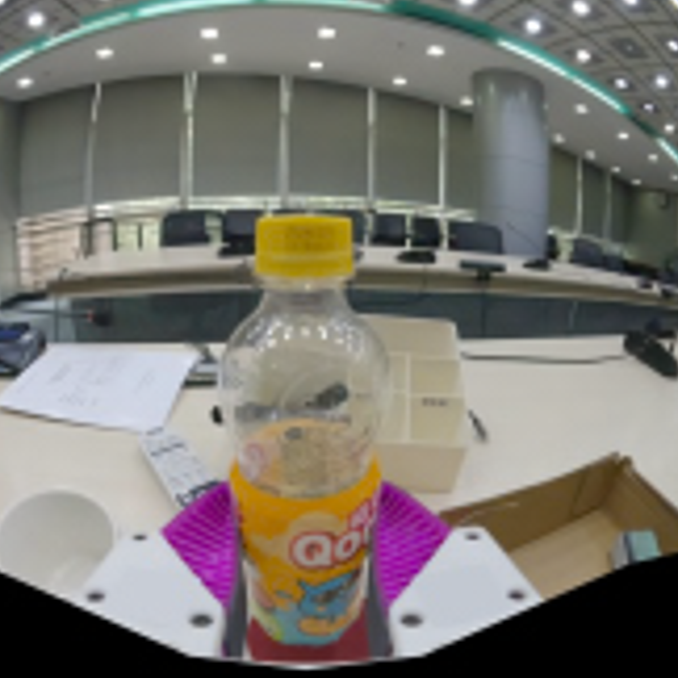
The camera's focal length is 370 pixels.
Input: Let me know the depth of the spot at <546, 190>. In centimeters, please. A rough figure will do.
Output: 360 cm.
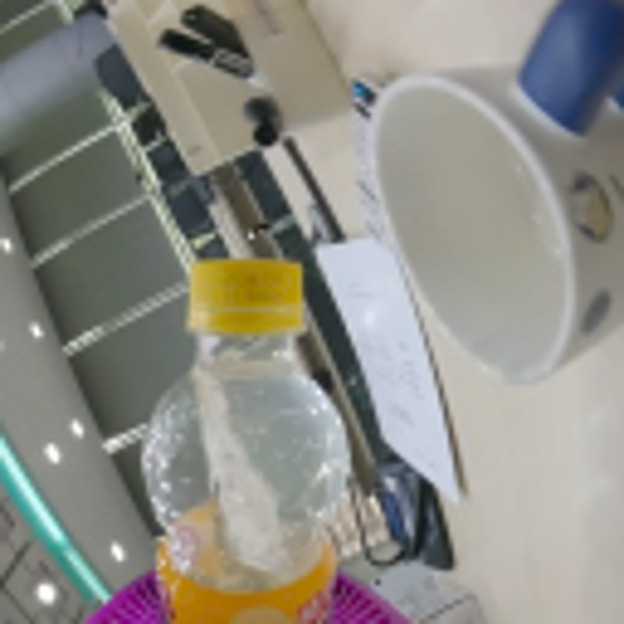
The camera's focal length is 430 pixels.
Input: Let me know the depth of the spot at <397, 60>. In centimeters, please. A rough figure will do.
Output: 21 cm.
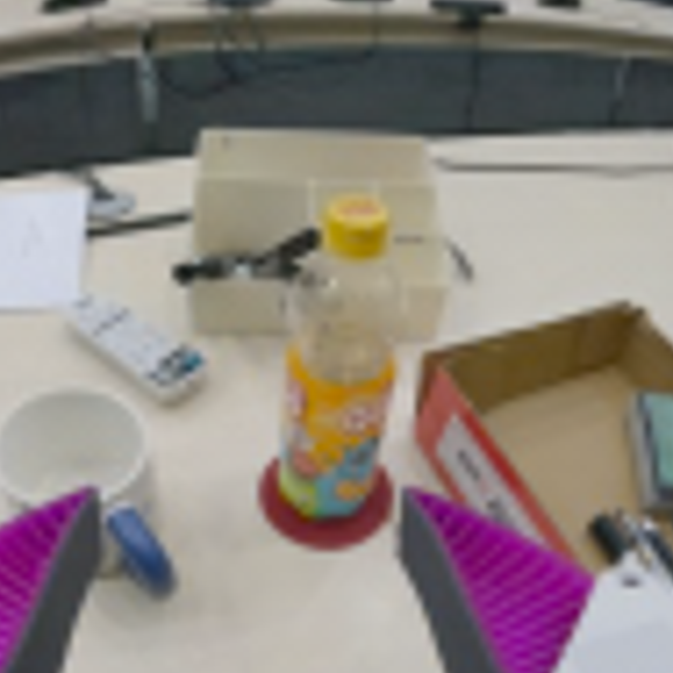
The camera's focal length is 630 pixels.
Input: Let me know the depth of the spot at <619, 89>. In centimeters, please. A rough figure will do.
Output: 237 cm.
